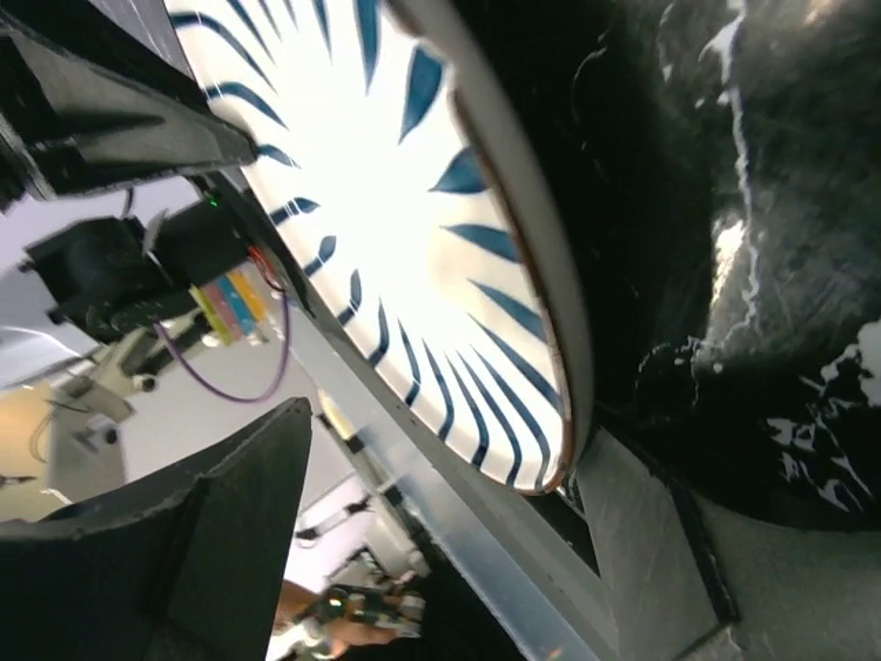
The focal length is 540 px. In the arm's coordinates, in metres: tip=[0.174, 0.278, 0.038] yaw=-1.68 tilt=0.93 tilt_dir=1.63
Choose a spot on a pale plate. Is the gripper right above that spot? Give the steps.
Pale plate: at (368, 182)
Spot straight below the gripper: (522, 349)
Offset right in the picture ≈ -0.071 m
Offset up in the picture ≈ 0.016 m
Picture right, in the arm's axes = (cos(yaw), sin(yaw)) = (cos(-1.68), sin(-1.68)) = (-0.109, -0.994)
Picture up, in the arm's axes = (-sin(yaw), cos(yaw)) = (0.994, -0.109)
Move = offset right * picture right + offset up * picture up = -0.071 * (-0.109, -0.994) + 0.016 * (0.994, -0.109) = (0.024, 0.069) m
Goal = tip + move = (0.174, 0.278) + (0.024, 0.069) = (0.198, 0.347) m
Distance to move = sqrt(0.024^2 + 0.069^2) = 0.073 m
Lined up (within 0.02 m)? 0.073 >= 0.02, so no
